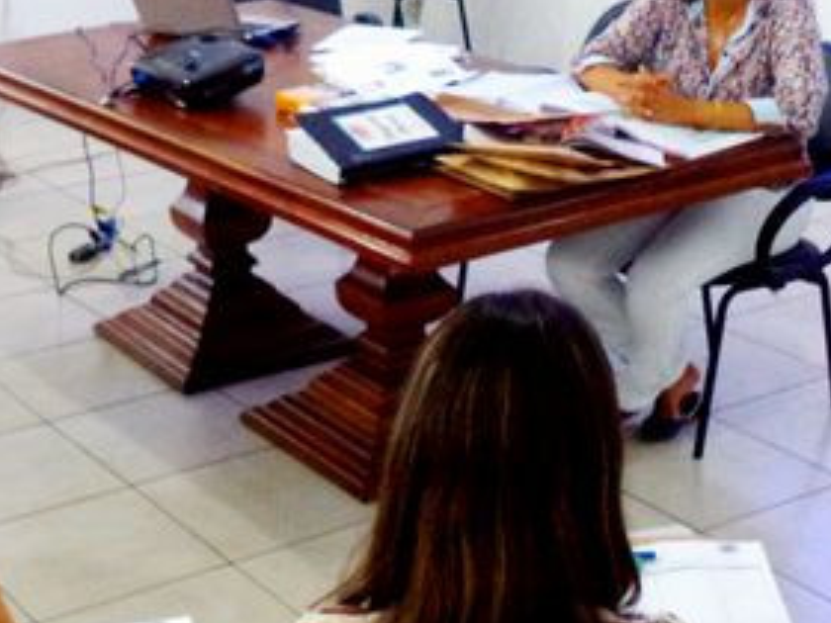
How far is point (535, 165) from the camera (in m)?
2.867
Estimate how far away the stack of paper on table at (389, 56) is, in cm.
362.7
